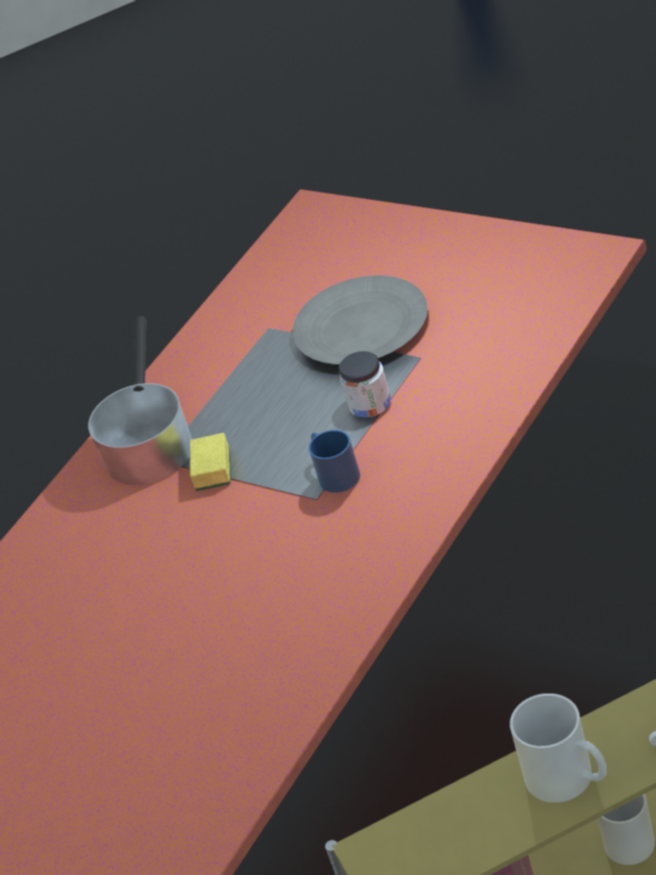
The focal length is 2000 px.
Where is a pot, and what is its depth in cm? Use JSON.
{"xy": [141, 426], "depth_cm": 369.3}
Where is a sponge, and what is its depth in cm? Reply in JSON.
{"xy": [209, 461], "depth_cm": 352.0}
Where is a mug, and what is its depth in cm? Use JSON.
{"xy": [334, 460], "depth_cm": 339.4}
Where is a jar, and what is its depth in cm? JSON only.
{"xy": [364, 384], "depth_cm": 351.6}
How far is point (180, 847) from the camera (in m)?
2.950
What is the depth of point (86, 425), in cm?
496.4
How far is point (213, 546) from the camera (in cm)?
341.7
